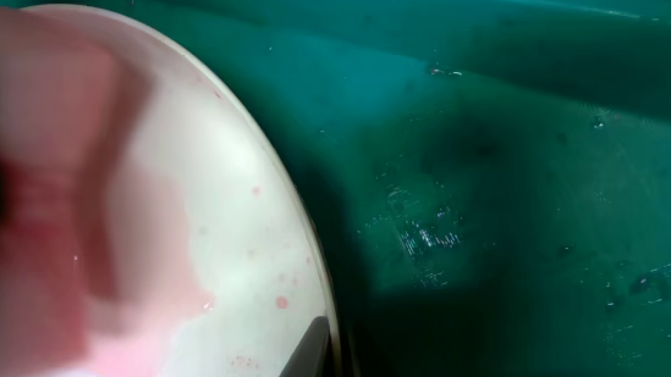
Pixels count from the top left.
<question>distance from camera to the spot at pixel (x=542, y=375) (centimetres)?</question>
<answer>About 8.5 cm from the camera.</answer>
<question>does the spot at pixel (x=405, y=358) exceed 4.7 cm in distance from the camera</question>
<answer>Yes</answer>
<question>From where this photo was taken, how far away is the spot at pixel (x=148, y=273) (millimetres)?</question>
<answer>Approximately 108 mm.</answer>
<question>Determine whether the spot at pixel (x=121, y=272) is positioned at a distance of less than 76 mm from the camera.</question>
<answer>No</answer>
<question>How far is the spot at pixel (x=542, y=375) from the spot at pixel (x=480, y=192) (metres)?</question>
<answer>About 0.042 m.</answer>
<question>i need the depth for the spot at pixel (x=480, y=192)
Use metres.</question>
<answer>Looks like 0.089 m.</answer>
